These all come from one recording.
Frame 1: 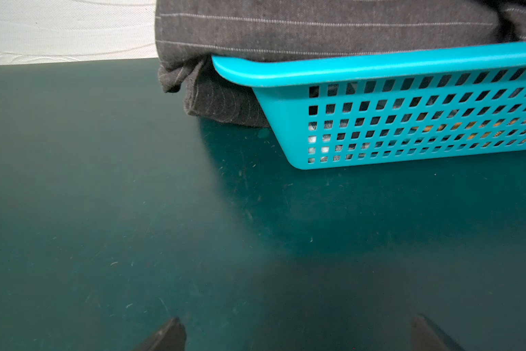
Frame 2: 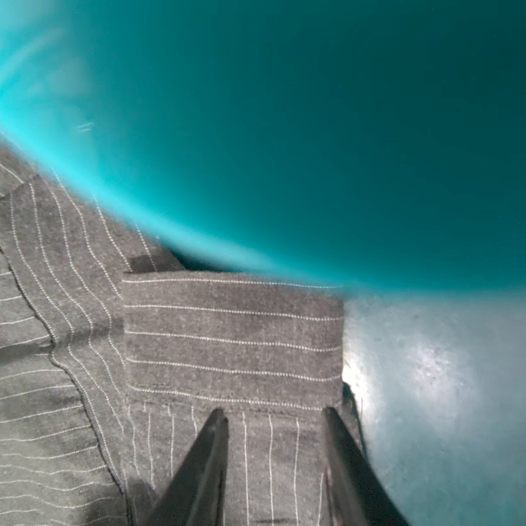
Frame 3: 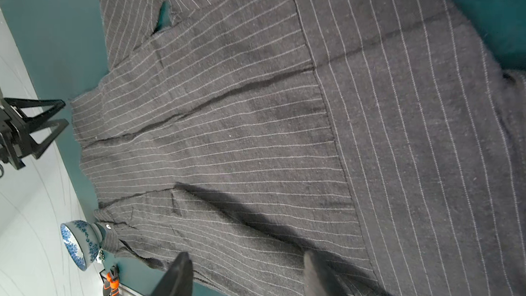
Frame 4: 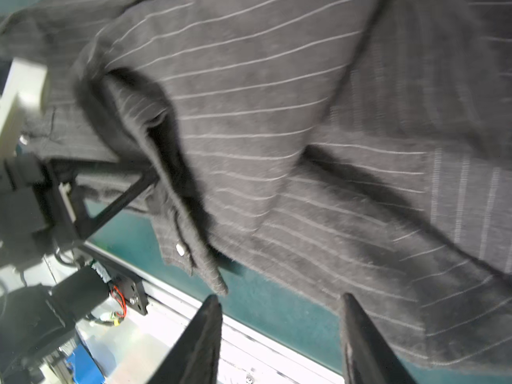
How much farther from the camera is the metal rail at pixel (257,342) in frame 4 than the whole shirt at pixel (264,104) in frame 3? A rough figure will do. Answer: 5 cm
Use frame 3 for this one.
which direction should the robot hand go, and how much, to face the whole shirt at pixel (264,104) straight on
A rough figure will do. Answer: Right: 3 cm, up: 0 cm
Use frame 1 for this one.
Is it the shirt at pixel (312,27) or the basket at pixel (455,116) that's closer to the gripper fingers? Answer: The shirt
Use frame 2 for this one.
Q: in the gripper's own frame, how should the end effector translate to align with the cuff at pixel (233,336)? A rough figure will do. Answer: Left: 1 cm, up: 0 cm
